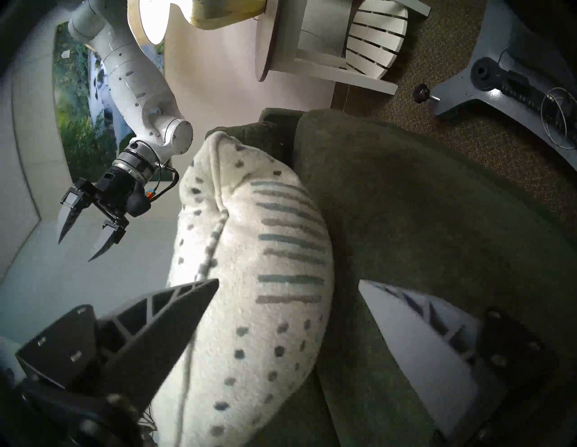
checking depth order, the surface at [446, 319] or the surface at [101, 219] nearer the camera? The surface at [446, 319] is closest.
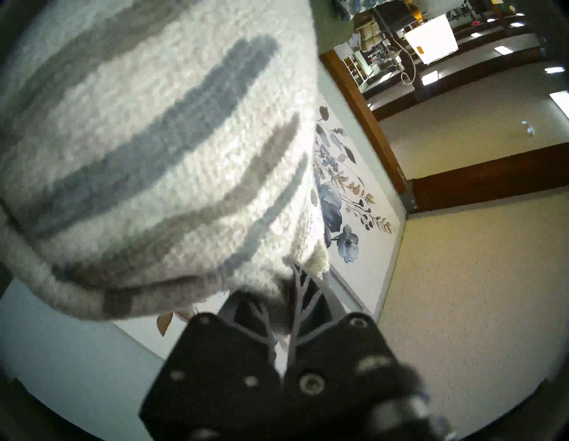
checking depth order, the surface at [376, 269] or the surface at [121, 371] nearer the camera? The surface at [121, 371] is closest.
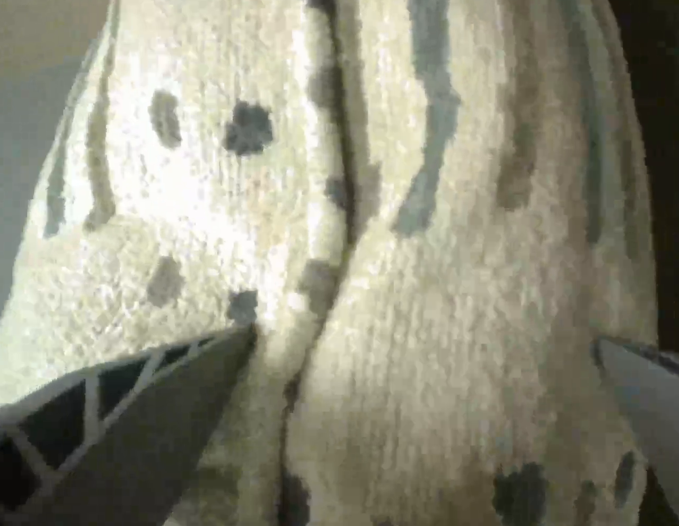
checking depth order, the surface at [150, 479] or the surface at [59, 87] nearer the camera? The surface at [150, 479] is closest.
